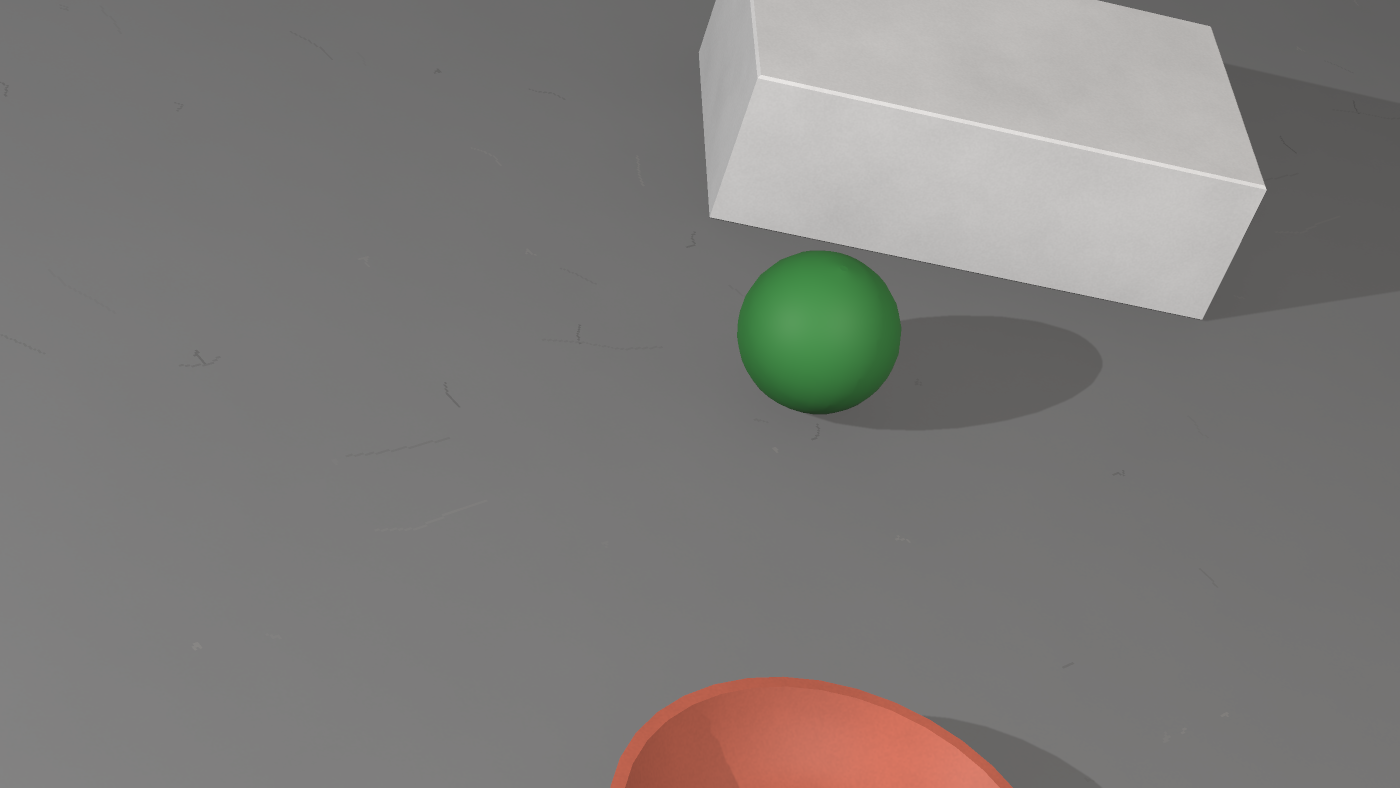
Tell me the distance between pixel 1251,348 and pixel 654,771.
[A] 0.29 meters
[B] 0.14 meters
A
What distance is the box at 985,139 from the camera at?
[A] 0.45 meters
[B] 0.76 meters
B
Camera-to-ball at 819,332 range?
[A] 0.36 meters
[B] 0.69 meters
B
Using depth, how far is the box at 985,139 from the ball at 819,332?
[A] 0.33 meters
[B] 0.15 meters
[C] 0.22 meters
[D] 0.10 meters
D
